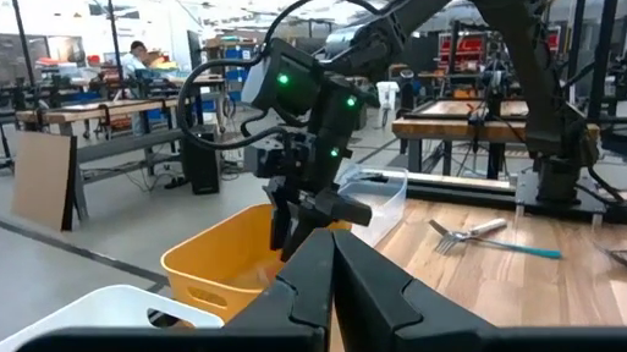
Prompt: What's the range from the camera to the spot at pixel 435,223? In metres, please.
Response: 0.643 metres

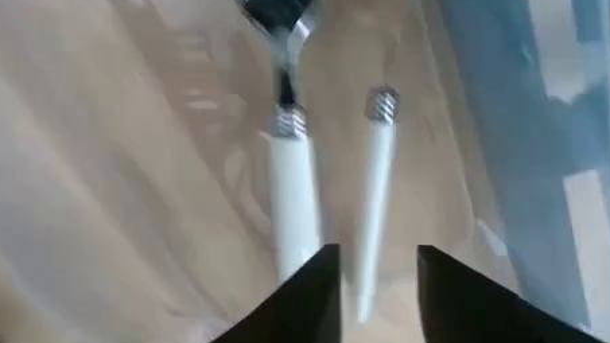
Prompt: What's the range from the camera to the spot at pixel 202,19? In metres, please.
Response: 0.143 metres

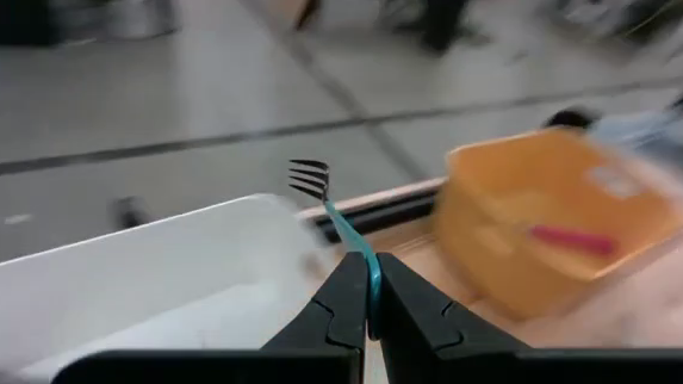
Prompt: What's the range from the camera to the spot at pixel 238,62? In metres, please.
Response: 2.490 metres

